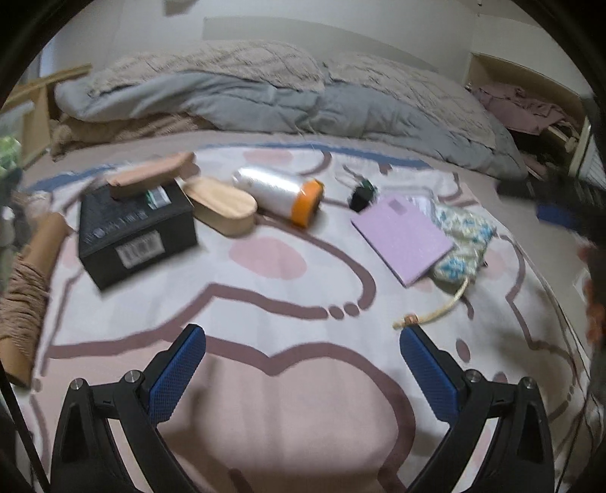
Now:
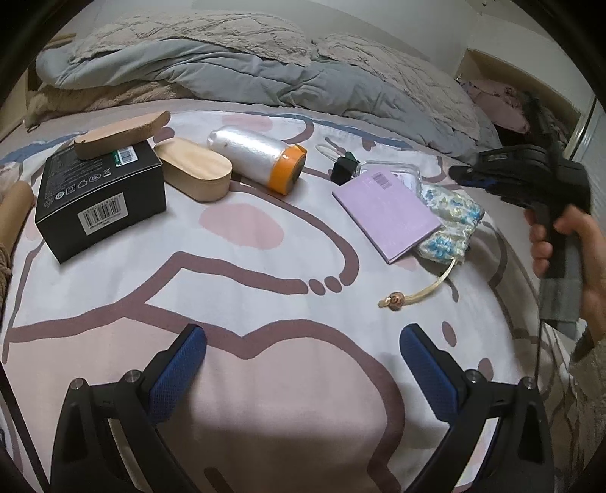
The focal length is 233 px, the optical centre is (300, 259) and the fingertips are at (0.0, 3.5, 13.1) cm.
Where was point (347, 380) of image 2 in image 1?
[362, 395]
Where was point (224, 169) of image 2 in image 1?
[249, 206]
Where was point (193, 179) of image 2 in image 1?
[221, 217]
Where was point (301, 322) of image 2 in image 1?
[321, 344]
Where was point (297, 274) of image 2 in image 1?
[318, 301]
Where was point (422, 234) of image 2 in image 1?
[435, 257]
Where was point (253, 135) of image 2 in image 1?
[274, 173]
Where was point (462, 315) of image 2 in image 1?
[477, 332]
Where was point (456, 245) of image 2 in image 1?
[469, 264]
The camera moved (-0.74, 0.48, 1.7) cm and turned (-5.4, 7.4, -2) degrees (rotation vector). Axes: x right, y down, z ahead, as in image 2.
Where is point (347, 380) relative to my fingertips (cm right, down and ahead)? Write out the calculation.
Match in image 1: (362, 395)
Lens distortion: too large to triangulate
Estimated depth ≈ 11.1 cm
Right of the camera ≈ 2.5 cm
Down from the camera ≈ 6.5 cm
Offset = (right, down, depth) - fingertips = (2.5, 6.5, 11.1) - (0.0, 3.5, 13.1) = (2.5, 3.0, -2.0) cm
Between the fingers? no
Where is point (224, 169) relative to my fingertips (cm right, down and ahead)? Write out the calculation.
Match in image 1: (249, 206)
Lens distortion: small
Corrected for the turn = (249, 206) rotated by (5.4, -7.4, 2) degrees = (217, 177)
Parallax in y = 177 - 169 = 8 px, too small to triangulate
Estimated depth ≈ 17.0 cm
Right of the camera ≈ -6.1 cm
Down from the camera ≈ -7.3 cm
Offset = (right, down, depth) - fingertips = (-6.1, -7.3, 17.0) - (0.0, 3.5, 13.1) = (-6.1, -10.8, 3.9) cm
Between the fingers? no
